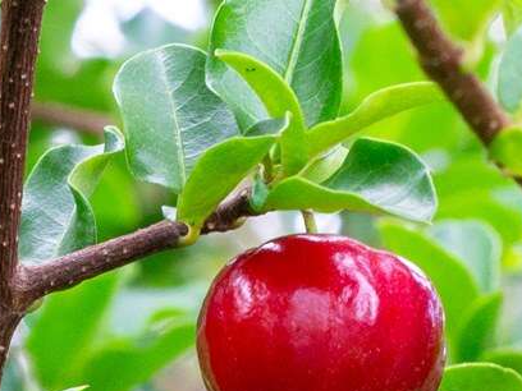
Input: Estimate how far from the lens the red acerola fruit is. Tell me briefly.
Output: The camera is separated from the red acerola fruit by 9.5 inches.
